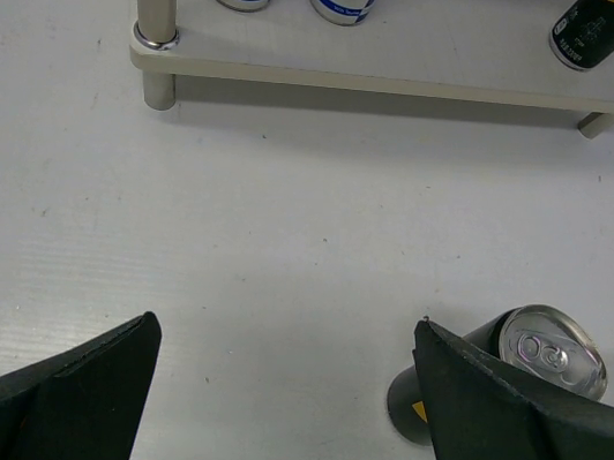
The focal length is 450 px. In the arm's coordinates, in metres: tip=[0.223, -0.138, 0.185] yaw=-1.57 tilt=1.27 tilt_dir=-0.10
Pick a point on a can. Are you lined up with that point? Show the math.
Can: at (598, 23)
Where the gripper would land if lowered vertically: (217, 391)
Offset right in the image ≈ 0.284 m
Offset up in the image ≈ 0.309 m
Image right, in the arm's axes = (cos(yaw), sin(yaw)) = (cos(-1.57), sin(-1.57)) = (0.001, -1.000)
Image up, in the arm's axes = (-sin(yaw), cos(yaw)) = (1.000, 0.001)
Move = offset right × image right + offset up × image up = 0.284 × (0.001, -1.000) + 0.309 × (1.000, 0.001) = (0.309, -0.284) m
Goal = tip + move = (0.223, -0.138) + (0.309, -0.284) = (0.532, -0.422) m
Distance to move = √(0.309² + (-0.284)²) = 0.420 m
Lined up (within 0.02 m)? 0.420 ≥ 0.02, so no
